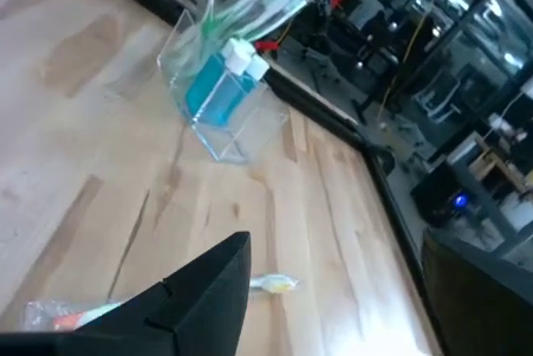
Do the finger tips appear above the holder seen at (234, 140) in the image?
No.
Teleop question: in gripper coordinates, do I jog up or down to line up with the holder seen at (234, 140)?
You'd move down.
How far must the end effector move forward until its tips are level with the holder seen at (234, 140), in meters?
Estimated 0.369 m.
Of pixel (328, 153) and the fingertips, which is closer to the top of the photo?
Pixel (328, 153) is closer to the top edge than the fingertips.
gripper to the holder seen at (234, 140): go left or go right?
I'm going with left.
